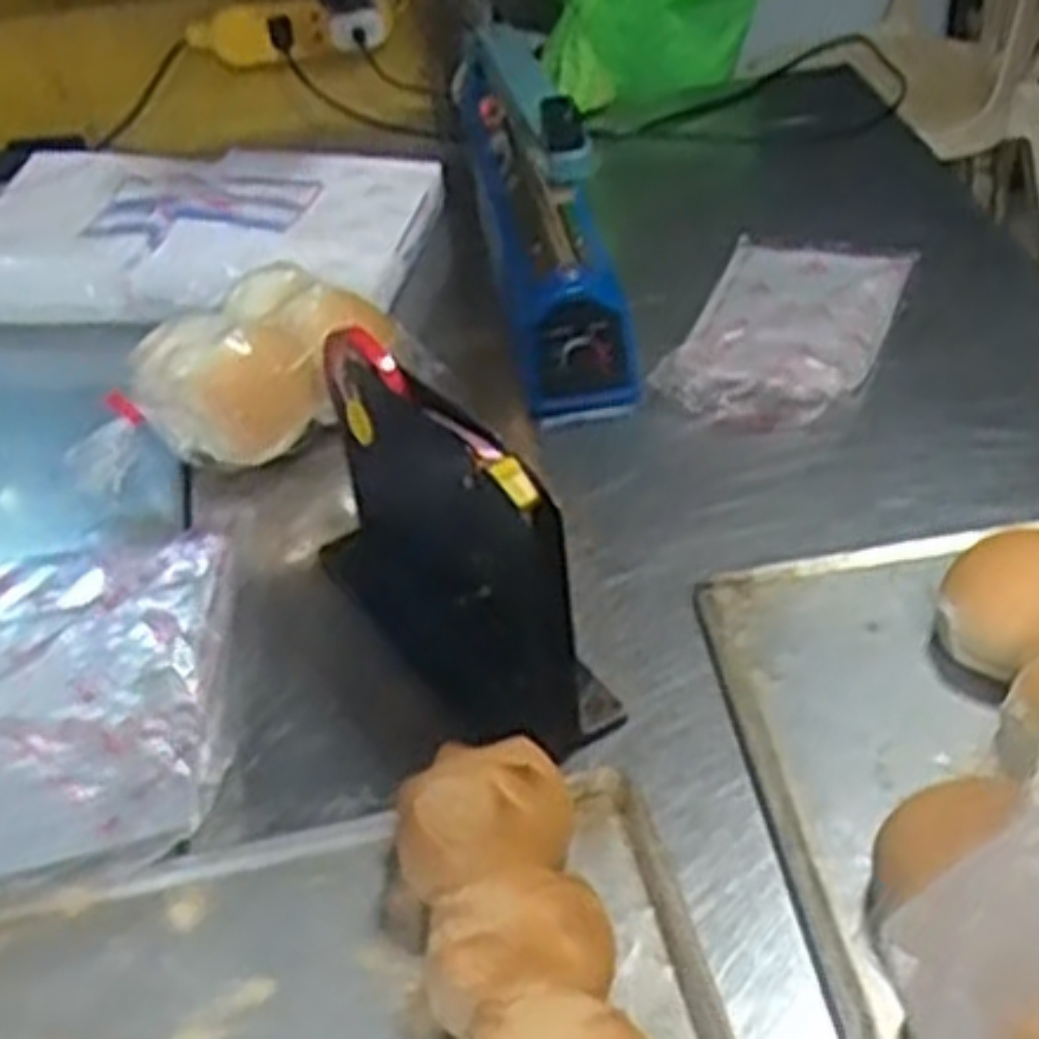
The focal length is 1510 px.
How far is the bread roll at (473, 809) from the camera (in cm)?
65.8
